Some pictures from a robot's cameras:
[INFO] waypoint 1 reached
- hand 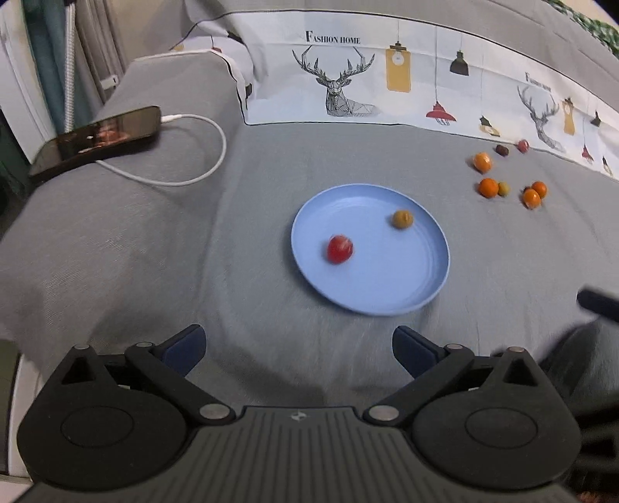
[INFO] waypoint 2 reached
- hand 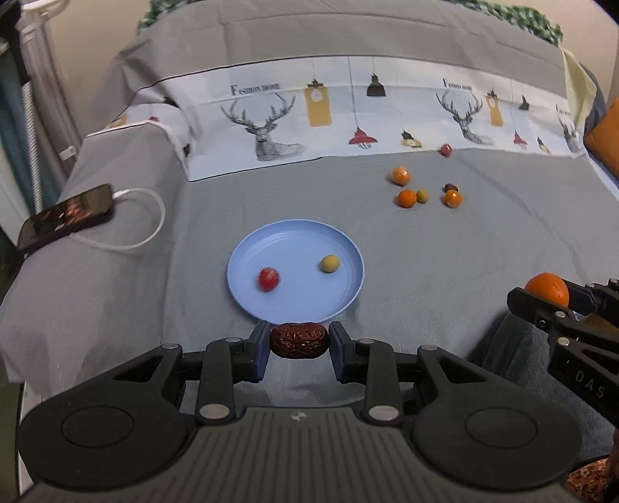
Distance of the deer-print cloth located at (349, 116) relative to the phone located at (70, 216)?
68.0cm or so.
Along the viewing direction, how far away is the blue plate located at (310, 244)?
46.6cm.
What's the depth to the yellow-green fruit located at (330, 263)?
About 42.3cm from the camera.
